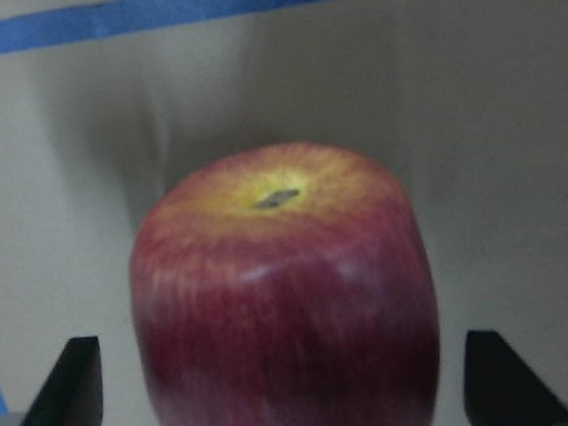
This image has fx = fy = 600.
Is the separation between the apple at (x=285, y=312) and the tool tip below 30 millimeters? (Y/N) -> N
